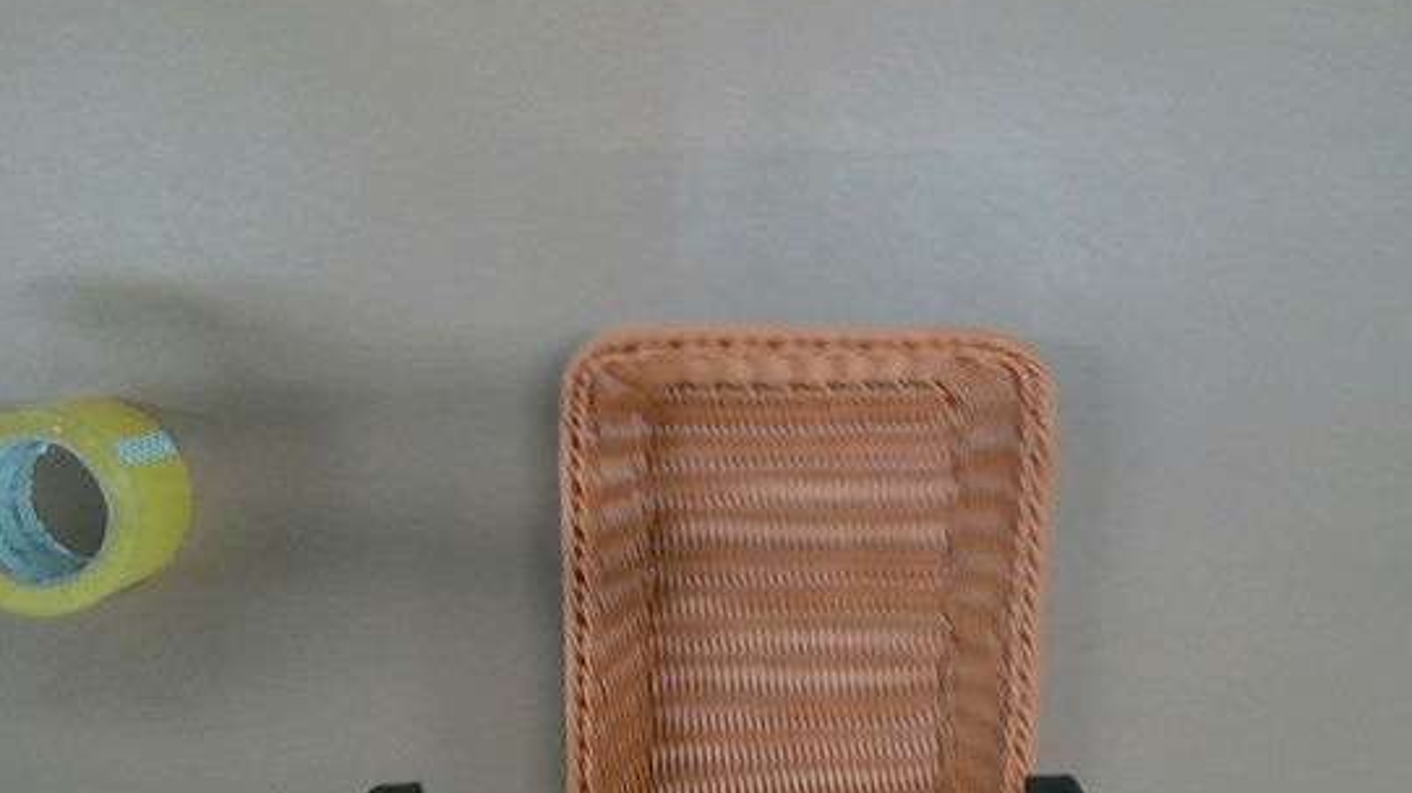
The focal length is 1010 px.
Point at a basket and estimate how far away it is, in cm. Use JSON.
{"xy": [598, 632], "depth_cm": 52.8}
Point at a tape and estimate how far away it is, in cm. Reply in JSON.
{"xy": [144, 525], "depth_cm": 52.8}
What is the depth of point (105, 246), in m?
0.54
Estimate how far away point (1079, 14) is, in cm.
53.3
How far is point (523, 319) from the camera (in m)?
0.55
